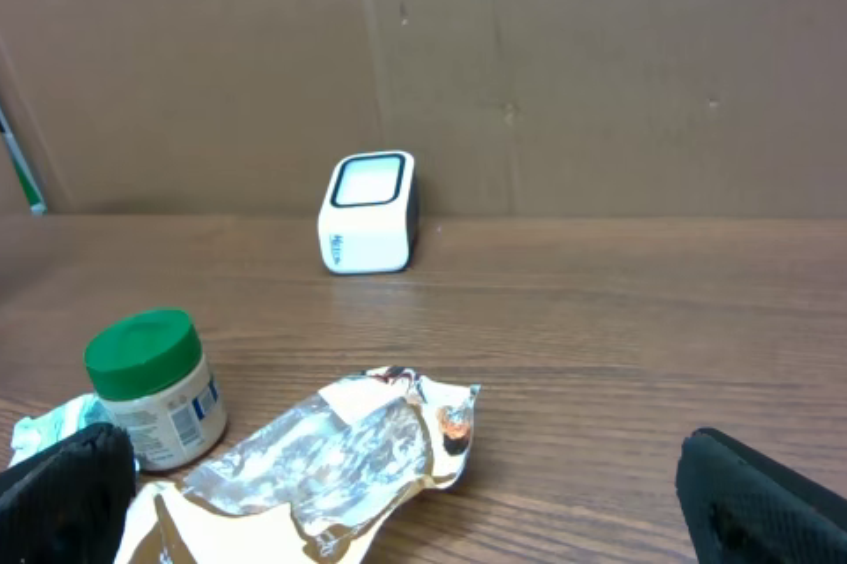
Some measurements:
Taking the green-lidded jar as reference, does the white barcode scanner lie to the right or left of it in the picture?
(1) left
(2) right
2
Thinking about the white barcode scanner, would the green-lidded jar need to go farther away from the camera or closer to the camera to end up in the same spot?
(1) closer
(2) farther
2
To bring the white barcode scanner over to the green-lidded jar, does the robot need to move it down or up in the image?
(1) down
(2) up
1
